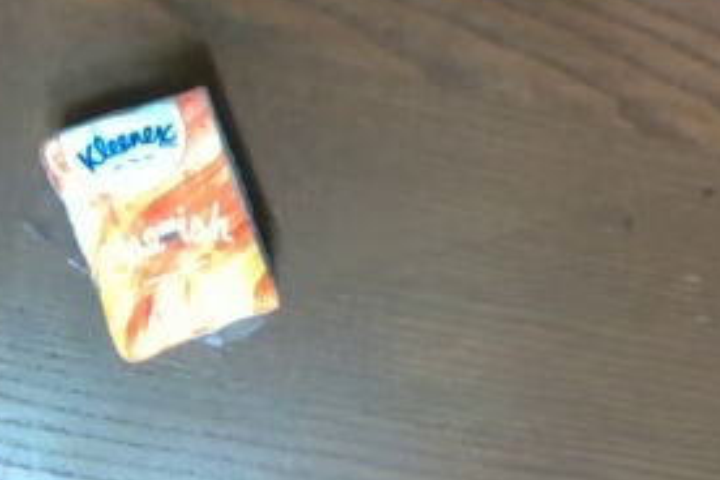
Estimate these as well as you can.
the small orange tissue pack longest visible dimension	0.07 meters.
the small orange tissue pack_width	0.05 meters.
